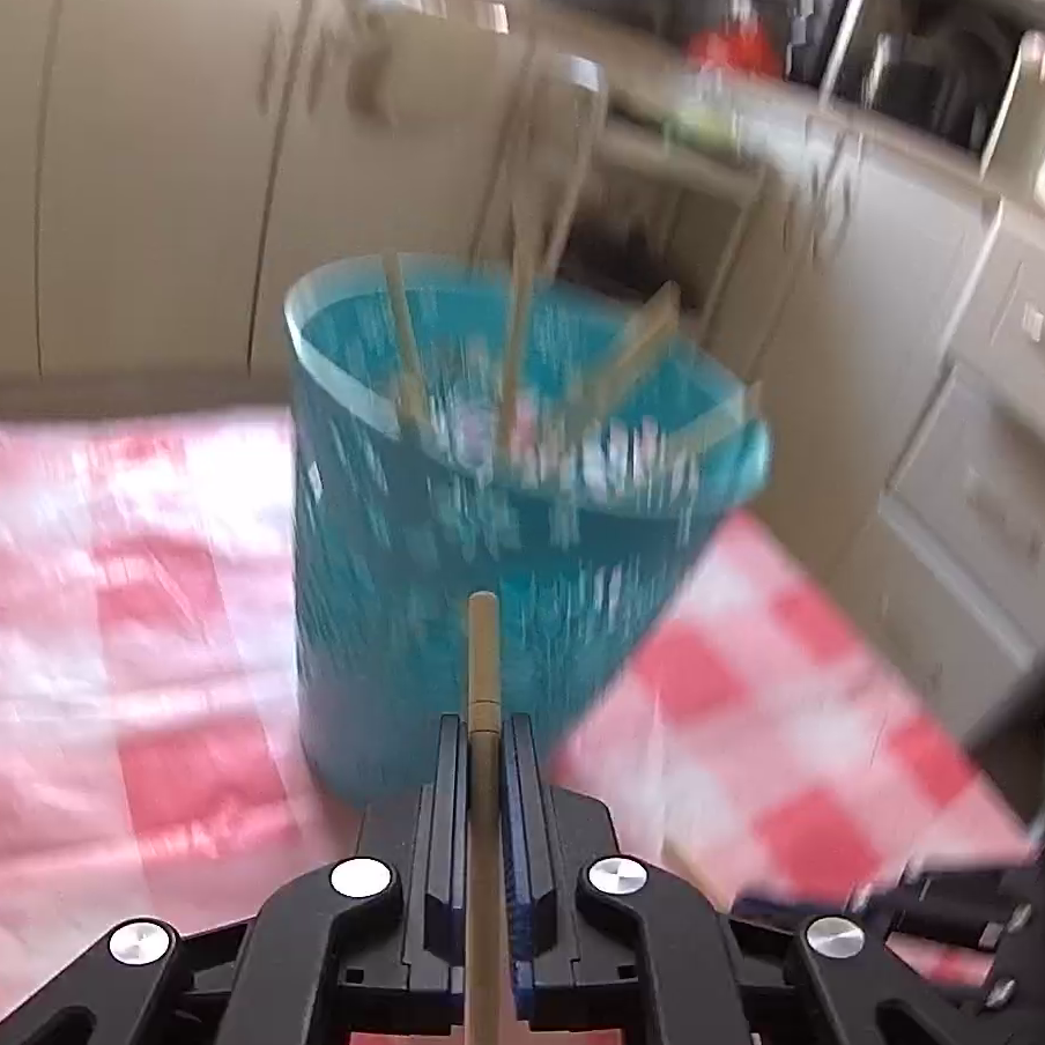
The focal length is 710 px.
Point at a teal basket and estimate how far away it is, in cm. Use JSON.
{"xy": [408, 521], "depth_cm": 15.7}
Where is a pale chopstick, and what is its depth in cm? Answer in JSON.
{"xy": [486, 642], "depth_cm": 13.2}
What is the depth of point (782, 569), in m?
0.411
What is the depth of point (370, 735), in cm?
21.0
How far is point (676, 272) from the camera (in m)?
1.178
